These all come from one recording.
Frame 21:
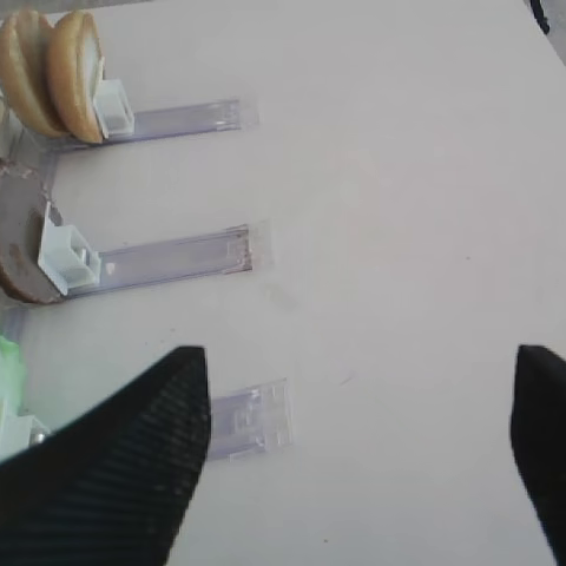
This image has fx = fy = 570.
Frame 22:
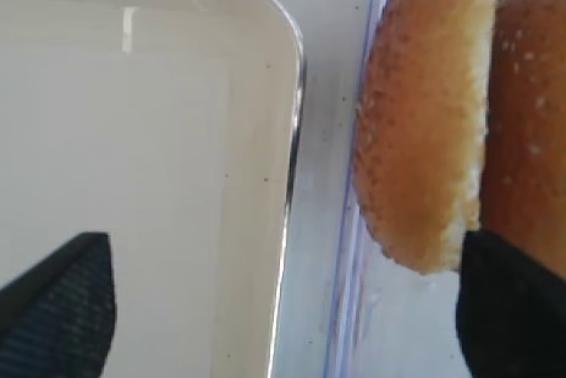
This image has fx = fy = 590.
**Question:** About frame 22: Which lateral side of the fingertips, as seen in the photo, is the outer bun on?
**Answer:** right

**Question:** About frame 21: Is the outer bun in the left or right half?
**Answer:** left

